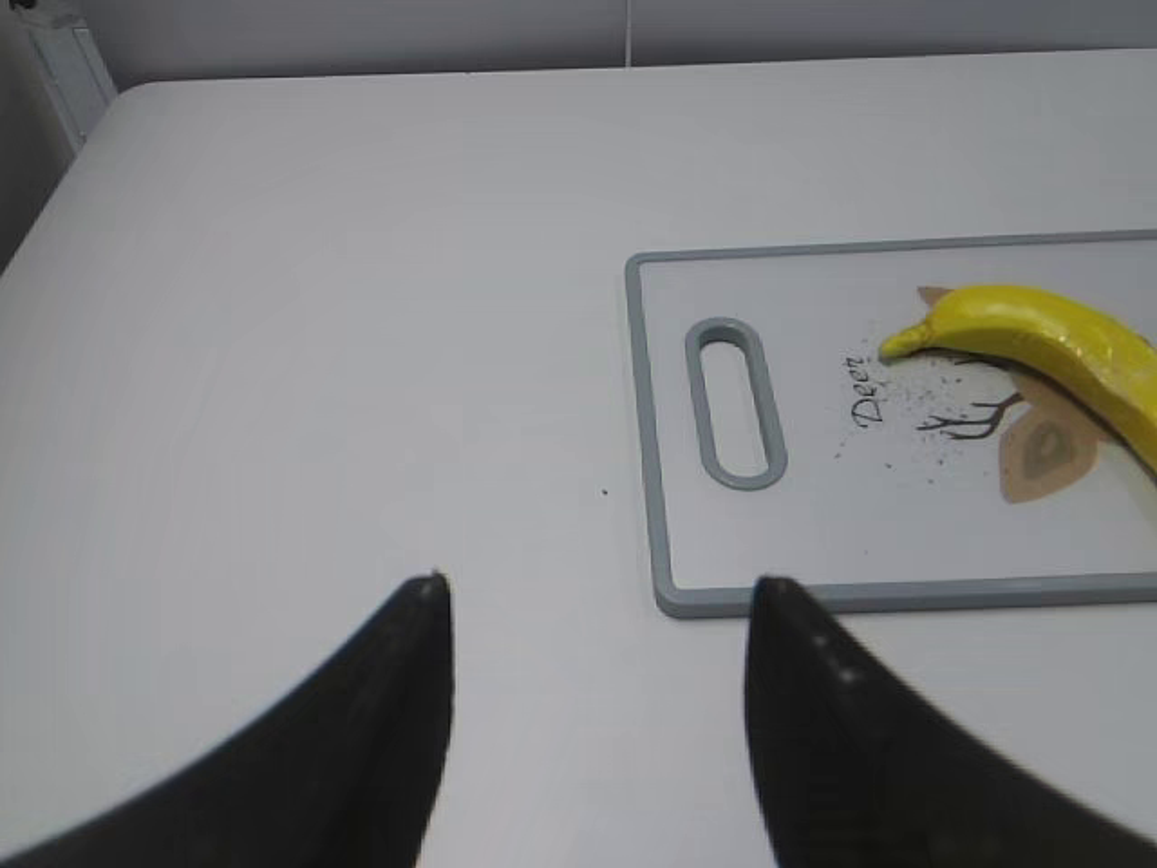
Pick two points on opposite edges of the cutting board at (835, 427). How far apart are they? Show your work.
Actual size ≈ 21.5 cm
Edges: (640, 435), (1093, 418)
Size in the image = √((1093 − 640)² + (435 − 418)²) = 453 px
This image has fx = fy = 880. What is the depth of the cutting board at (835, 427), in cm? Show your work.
Distance from the camera = focal length × actual size / size in the image = 880 × 21.5 / 453 = 41.8 cm
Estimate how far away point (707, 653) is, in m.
0.362
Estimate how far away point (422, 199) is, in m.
0.573
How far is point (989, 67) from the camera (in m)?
0.642
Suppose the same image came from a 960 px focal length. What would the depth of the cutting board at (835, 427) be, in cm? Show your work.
Distance from the camera = focal length × actual size / size in the image = 960 × 21.5 / 453 = 45.6 cm
